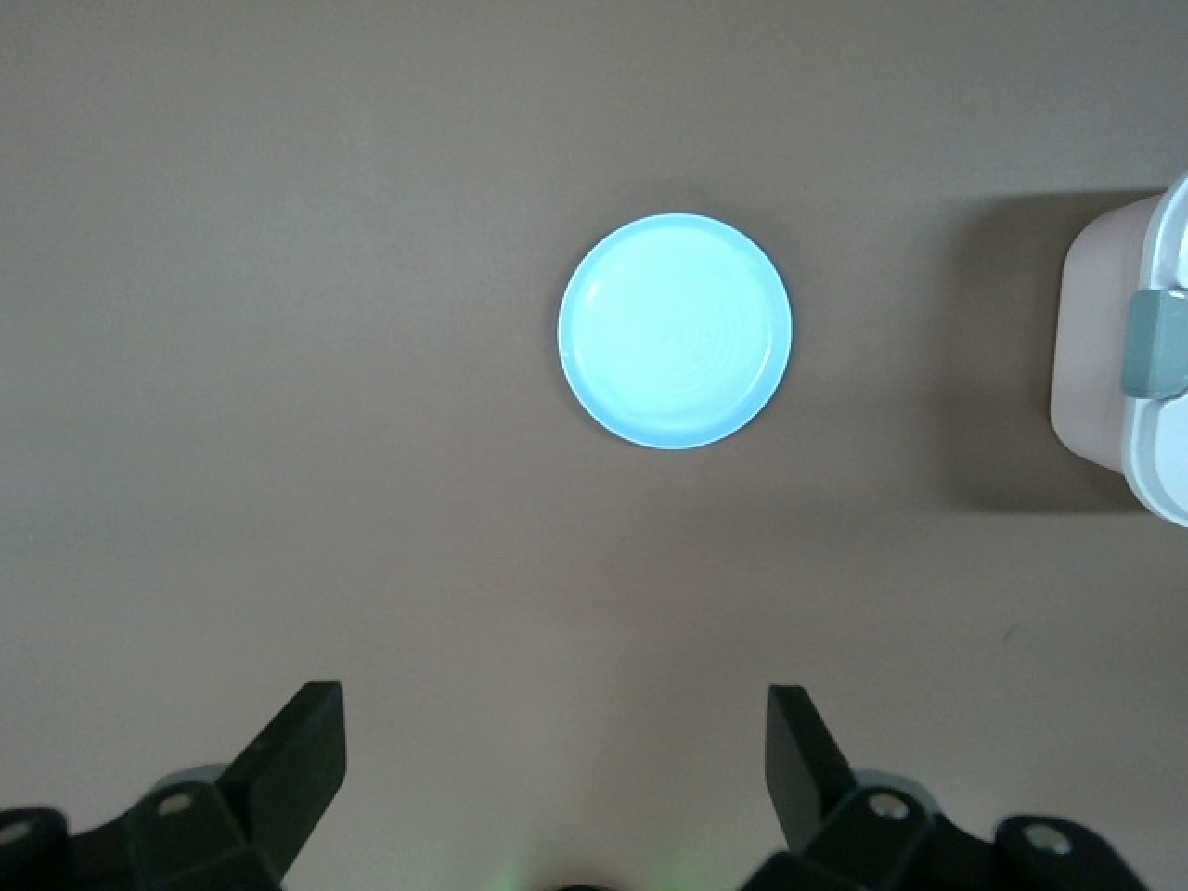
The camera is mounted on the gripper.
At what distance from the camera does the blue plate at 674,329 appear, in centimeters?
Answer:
approx. 58.3 cm
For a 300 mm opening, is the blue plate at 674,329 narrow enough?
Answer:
yes
